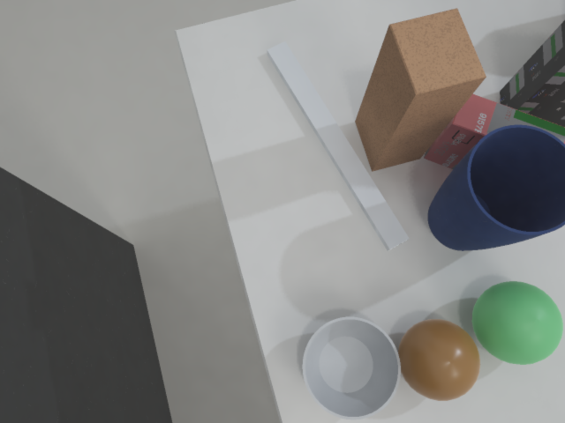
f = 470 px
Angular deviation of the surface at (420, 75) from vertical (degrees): 90
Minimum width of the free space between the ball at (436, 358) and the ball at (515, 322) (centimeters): 0.7
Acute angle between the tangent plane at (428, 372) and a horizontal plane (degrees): 35
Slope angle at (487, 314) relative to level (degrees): 64
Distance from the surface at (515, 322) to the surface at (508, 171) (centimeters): 12.4
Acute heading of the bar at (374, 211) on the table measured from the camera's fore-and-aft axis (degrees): 30
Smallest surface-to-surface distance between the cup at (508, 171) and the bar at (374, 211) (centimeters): 2.3
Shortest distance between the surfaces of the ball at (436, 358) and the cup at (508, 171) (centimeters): 6.3
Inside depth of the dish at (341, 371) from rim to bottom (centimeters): 3.3
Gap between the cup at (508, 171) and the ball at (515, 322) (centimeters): 2.9
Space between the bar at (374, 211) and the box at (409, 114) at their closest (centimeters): 0.7
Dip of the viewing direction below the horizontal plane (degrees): 76
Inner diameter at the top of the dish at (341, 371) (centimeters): 7.4
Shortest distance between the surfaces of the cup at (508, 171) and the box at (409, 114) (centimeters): 2.9
